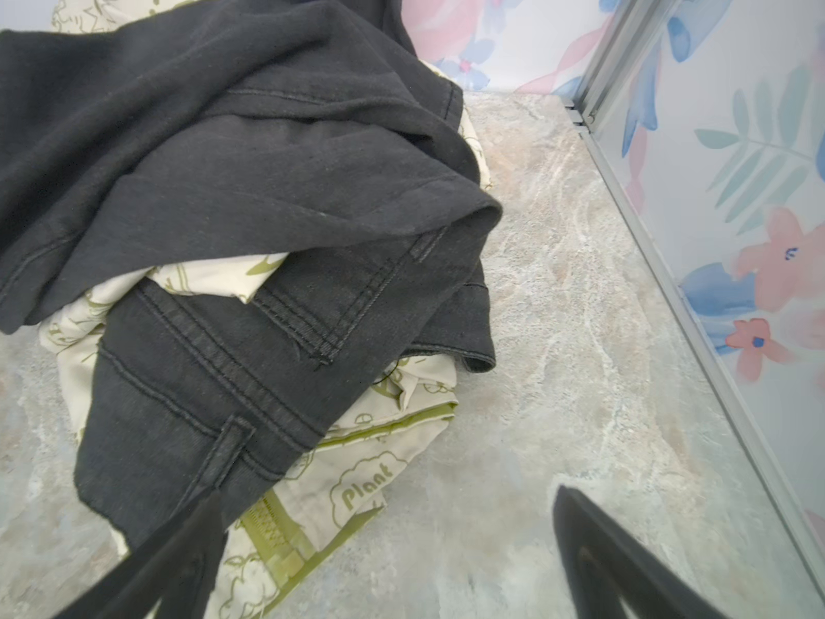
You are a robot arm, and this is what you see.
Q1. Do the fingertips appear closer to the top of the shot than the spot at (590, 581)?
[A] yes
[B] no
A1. [A]

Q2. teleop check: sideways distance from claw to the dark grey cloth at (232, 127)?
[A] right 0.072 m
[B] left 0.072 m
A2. [B]

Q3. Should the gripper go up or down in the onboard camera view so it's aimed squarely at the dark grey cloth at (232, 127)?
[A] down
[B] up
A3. [B]

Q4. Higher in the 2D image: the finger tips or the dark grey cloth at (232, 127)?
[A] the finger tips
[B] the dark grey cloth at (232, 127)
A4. [B]

